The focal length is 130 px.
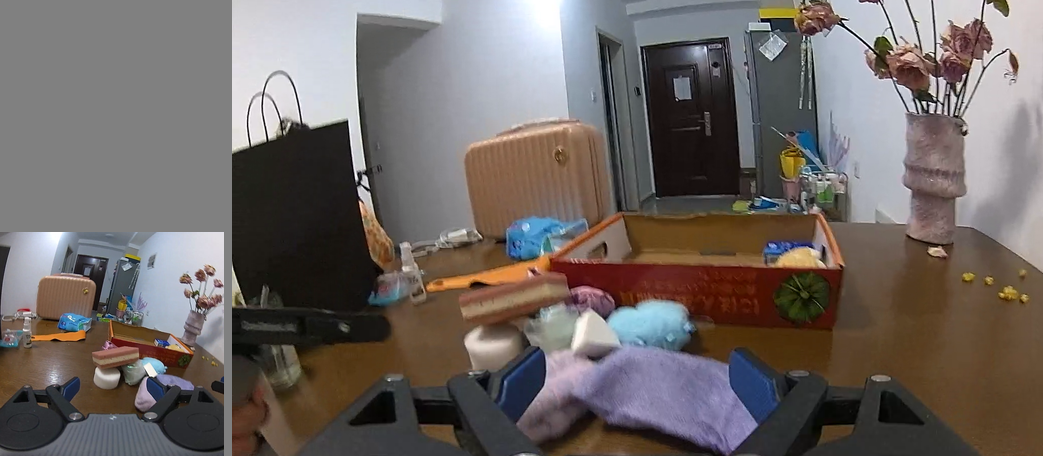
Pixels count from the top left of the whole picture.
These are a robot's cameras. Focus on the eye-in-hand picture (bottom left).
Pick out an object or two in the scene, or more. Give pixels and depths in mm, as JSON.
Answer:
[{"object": "pink layered sponge", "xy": [116, 357], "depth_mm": 281}, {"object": "white foam cylinder", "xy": [107, 377], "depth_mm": 272}, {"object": "worktop", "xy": [45, 363], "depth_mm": 311}, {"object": "white wedge", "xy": [150, 369], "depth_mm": 303}]

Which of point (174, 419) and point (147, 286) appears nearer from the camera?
point (174, 419)

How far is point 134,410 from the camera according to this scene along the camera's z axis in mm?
236

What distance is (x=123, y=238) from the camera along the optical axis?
297.4 centimetres

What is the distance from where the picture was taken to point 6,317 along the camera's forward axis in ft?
1.787

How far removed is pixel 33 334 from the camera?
44.0 centimetres

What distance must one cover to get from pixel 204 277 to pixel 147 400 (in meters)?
0.719

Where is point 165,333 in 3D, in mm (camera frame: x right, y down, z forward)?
(277, -58, 626)

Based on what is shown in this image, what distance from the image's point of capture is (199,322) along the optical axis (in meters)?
0.695

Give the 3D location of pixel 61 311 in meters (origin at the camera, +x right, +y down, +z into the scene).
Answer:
(-0.256, -0.165, 0.609)

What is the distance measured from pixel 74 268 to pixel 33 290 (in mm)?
2424

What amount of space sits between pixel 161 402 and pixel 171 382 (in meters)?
0.248

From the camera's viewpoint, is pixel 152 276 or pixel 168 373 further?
pixel 152 276

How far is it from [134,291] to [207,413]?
10.719ft

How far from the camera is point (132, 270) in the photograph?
2.814 meters

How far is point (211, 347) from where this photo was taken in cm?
76.4

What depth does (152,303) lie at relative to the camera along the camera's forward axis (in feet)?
6.473

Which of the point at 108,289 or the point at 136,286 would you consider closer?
the point at 136,286
